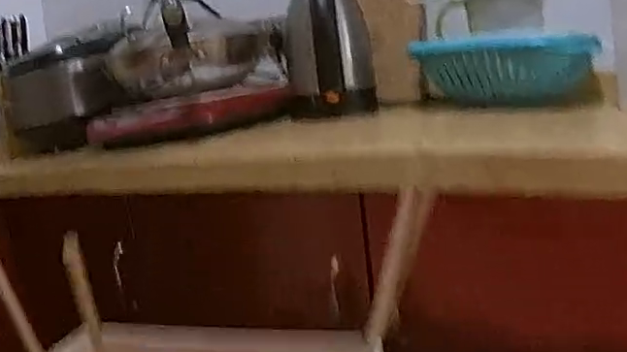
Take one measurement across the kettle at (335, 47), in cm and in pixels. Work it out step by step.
Real span ≈ 14.0 cm
Edge pixels: (284, 54), (370, 43)
Span in the image = √((370 - 284)² + (54 - 43)²) = 87 px
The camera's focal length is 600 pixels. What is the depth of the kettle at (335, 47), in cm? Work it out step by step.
Distance = focal length · real span / span in the image = 600 · 14.0 / 87 = 96.6 cm
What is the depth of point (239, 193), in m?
0.693
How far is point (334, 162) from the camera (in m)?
0.602
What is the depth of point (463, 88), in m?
0.852
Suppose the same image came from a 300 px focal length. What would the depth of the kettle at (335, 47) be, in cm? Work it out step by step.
Distance = focal length · real span / span in the image = 300 · 14.0 / 87 = 48.3 cm
